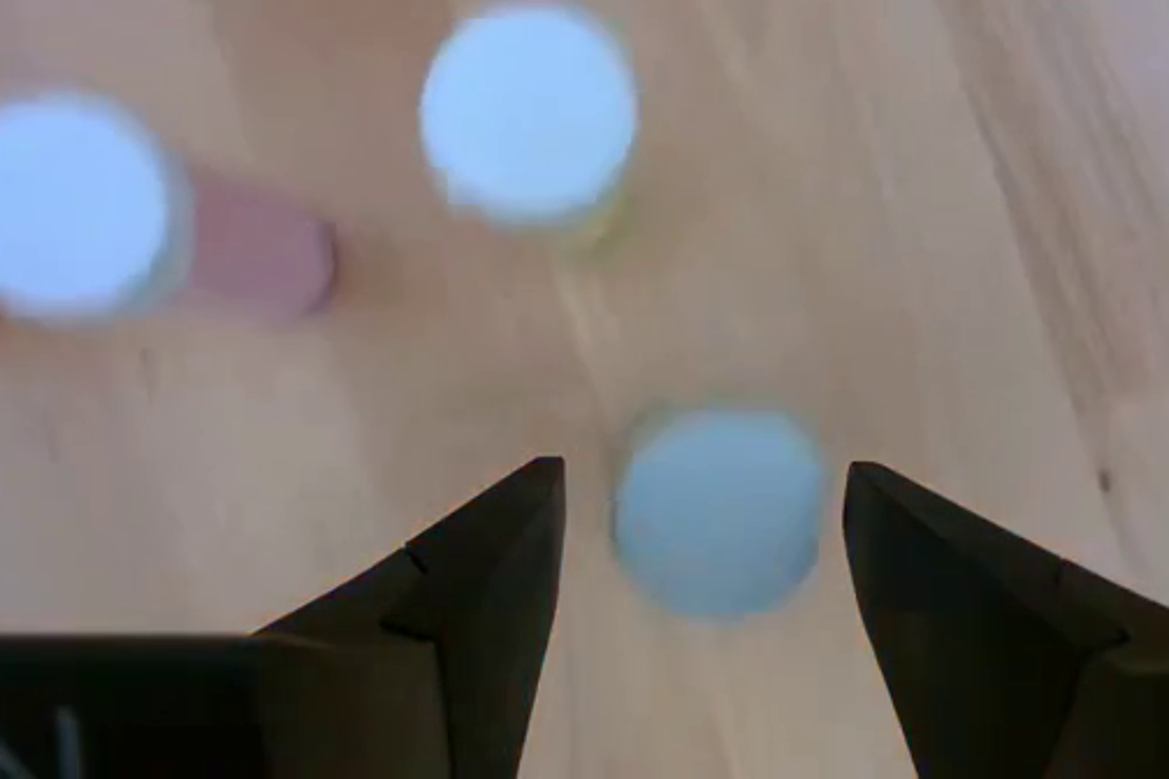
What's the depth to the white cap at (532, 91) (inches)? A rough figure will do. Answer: 4 in.
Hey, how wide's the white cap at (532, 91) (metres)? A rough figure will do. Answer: I'd put it at 0.03 m.
